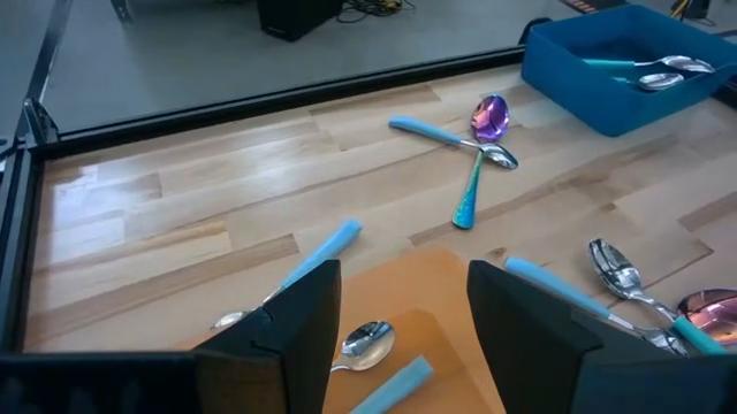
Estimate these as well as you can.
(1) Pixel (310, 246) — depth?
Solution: 33 cm
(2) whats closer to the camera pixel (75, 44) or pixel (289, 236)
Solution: Pixel (289, 236)
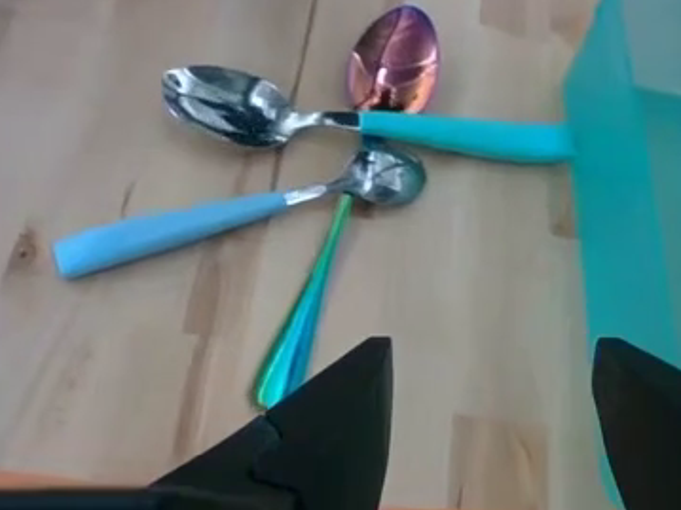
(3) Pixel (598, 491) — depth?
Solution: 24 cm
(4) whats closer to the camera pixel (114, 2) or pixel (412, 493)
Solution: Pixel (412, 493)
